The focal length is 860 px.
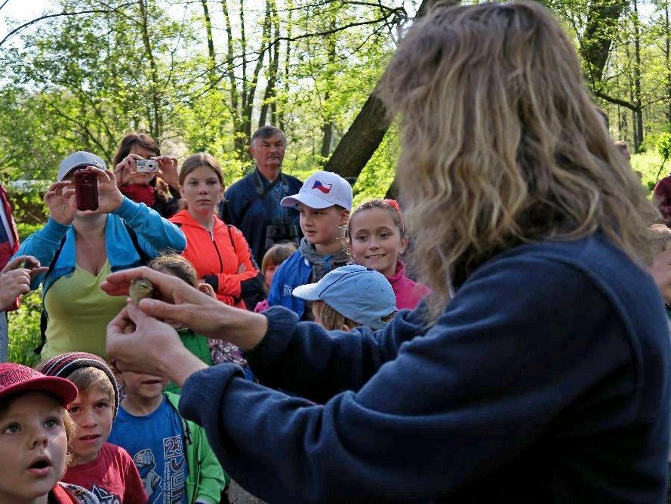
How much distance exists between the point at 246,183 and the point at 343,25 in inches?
233

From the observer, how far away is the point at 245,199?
7.07 metres

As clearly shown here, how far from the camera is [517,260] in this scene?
4.89 ft

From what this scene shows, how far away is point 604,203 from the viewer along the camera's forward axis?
1.59 m

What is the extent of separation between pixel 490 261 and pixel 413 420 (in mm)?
318

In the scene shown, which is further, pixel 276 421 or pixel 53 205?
pixel 53 205

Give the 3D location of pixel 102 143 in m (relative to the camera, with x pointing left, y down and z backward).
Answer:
(3.13, -1.46, -11.58)

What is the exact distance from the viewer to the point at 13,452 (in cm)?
251

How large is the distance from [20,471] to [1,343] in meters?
1.89

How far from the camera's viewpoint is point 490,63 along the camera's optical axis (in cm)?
162

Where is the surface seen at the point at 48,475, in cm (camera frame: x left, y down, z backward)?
(84, 66, -253)

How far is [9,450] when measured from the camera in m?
2.52

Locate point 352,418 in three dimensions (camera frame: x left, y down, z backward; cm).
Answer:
(-3, 29, -153)

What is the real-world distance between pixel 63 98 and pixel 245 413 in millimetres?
10331

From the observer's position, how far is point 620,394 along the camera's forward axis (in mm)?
1473

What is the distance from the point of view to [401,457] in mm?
1484

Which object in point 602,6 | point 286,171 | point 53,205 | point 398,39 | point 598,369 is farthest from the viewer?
point 286,171

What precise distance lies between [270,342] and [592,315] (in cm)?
89

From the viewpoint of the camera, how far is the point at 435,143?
5.36 ft

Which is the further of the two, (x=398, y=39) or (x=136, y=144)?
(x=136, y=144)

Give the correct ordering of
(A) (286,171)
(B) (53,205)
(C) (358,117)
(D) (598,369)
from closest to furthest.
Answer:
1. (D) (598,369)
2. (B) (53,205)
3. (C) (358,117)
4. (A) (286,171)

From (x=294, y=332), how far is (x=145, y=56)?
401 inches

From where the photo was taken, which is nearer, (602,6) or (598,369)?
(598,369)
